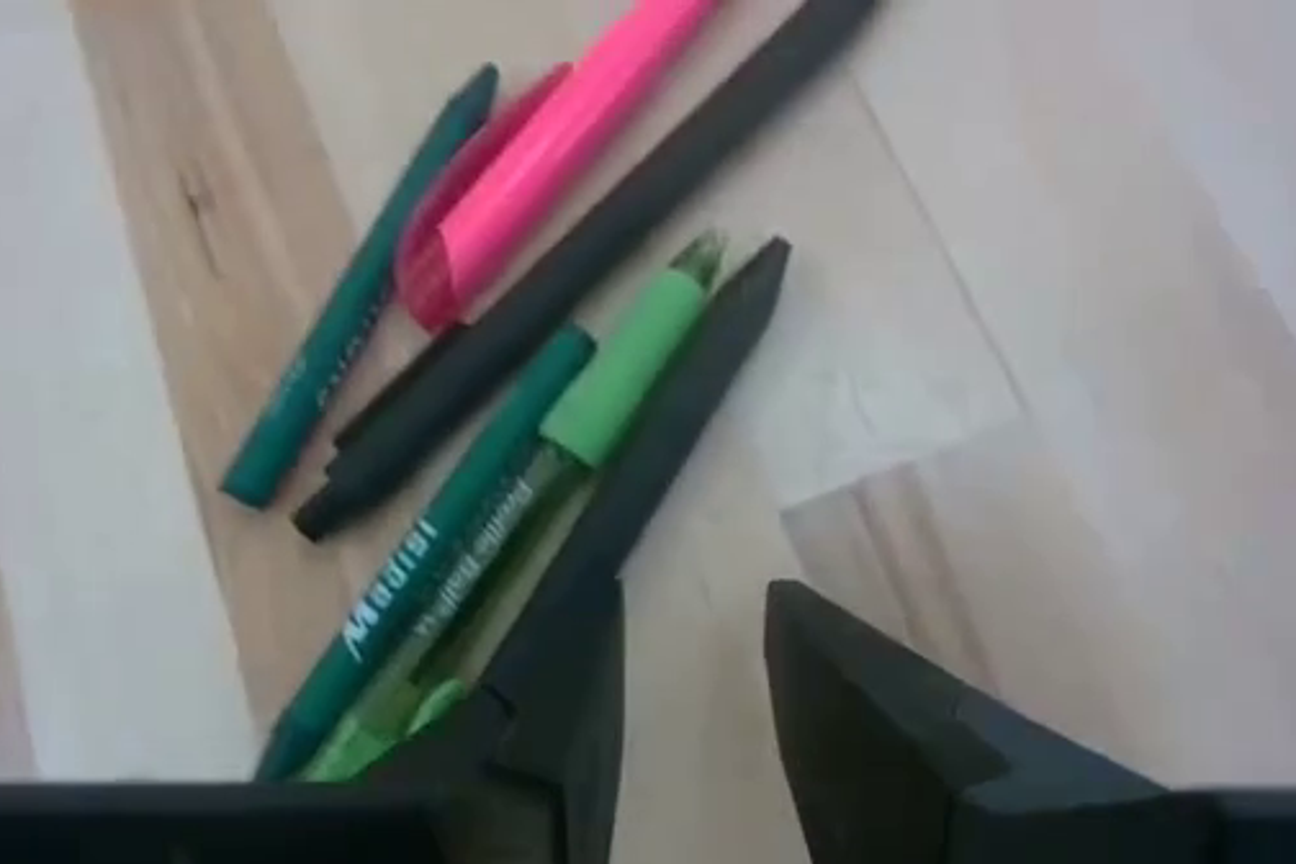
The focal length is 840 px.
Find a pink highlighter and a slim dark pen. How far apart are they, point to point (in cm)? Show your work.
Pink highlighter: at (515, 168), depth ≈ 13.9 cm
Slim dark pen: at (441, 397), depth ≈ 13.6 cm
Gap in the image plane ≈ 4.0 cm
Depth gap = 13.9 - 13.6 = 0.3 cm
Straight-line distance = sqrt(gap in the image plane^2 + depth gap^2) = sqrt(4.0^2 + 0.3^2) = 4.0 cm
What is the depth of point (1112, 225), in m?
0.138
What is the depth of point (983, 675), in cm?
12.4
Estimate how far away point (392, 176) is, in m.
0.152
